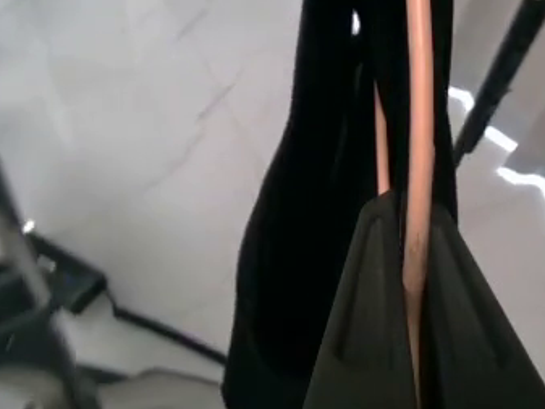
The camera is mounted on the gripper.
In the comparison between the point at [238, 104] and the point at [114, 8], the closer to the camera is the point at [238, 104].
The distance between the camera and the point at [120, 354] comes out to 1.1 m.
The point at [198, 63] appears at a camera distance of 1.6 m.
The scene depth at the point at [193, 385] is 0.8 m.
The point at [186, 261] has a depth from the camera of 1.2 m.
